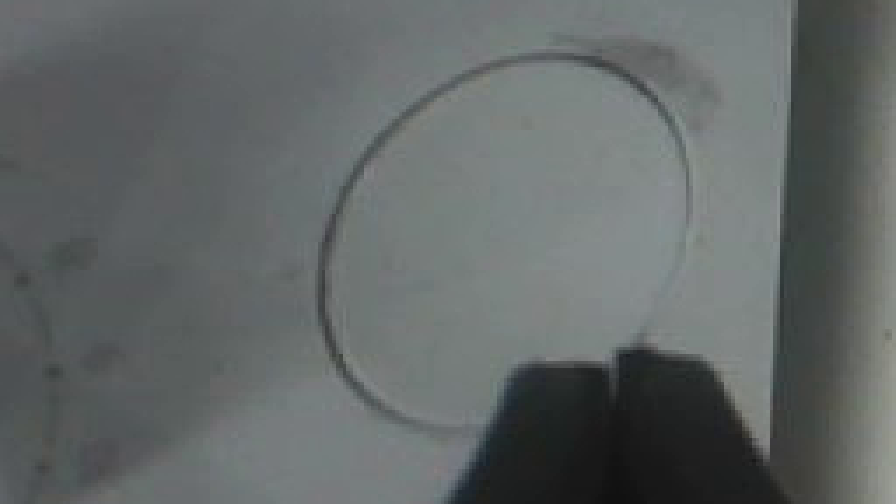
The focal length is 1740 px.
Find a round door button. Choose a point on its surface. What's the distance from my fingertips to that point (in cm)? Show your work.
Where the fingertips would meet: pixel (603, 485), depth ≈ 12.0 cm
Round door button: pixel (505, 239), depth ≈ 15.3 cm
Forward = object depth - fingertip depth = 15.3 - 12.0 = 3.3 cm
Right of the fingertips ≈ -0.9 cm
Down from the fingertips ≈ -1.3 cm
Distance = √(forward² + right² + down²) = √(3.3² + (-0.9)² + (-1.3)²) = 3.7 cm
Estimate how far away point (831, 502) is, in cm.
19.8
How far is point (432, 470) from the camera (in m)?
0.158
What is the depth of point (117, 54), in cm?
13.1
